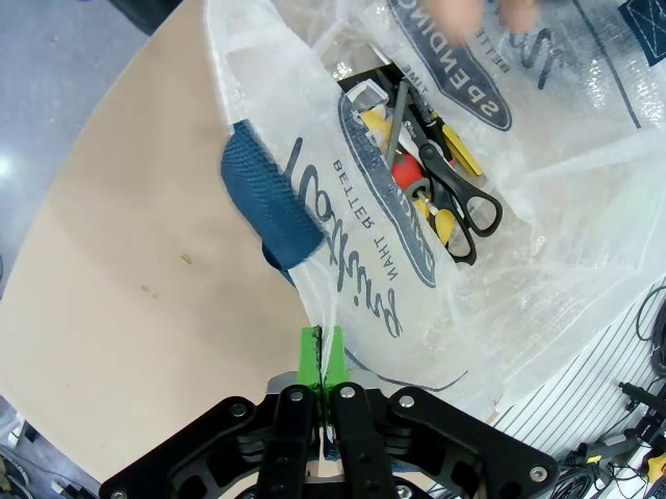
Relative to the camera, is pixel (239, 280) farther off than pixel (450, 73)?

yes

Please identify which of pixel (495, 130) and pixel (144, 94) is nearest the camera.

pixel (495, 130)

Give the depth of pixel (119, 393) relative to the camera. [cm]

about 38.5 cm

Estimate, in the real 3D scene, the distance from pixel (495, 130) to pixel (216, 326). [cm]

about 32.9 cm

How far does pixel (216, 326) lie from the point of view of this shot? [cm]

about 38.2 cm

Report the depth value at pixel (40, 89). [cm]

about 111.1 cm

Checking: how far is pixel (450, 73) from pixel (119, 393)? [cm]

about 48.6 cm

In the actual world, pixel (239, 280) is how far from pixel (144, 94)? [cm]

about 22.9 cm

